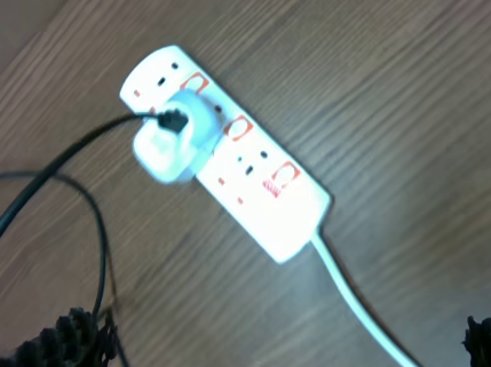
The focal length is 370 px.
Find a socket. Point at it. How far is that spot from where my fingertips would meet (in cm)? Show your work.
Where the fingertips would meet: at (295, 335), depth: about 9.5 cm
Socket: at (252, 176), depth: about 29.5 cm
Forward = object depth - fingertip depth = 29.5 - 9.5 = 20.0 cm
Right of the fingertips: about -3.5 cm
Down from the fingertips: about -5.3 cm
Distance = sqrt(forward^2 + right^2 + down^2) = sqrt(20.0^2 + (-3.5)^2 + (-5.3)^2) = 21.0 cm
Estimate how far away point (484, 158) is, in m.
0.284
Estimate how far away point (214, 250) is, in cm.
32.7
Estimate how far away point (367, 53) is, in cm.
30.2
